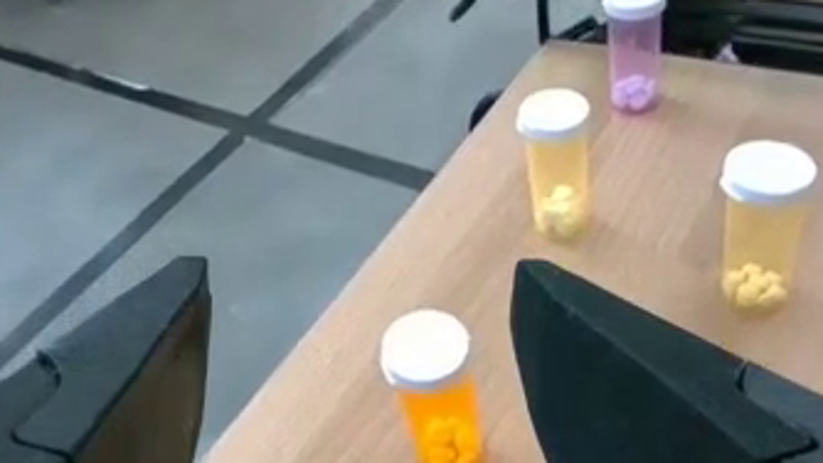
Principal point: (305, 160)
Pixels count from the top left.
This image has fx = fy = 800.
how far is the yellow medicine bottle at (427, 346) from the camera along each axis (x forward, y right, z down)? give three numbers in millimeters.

(238, 37, 56)

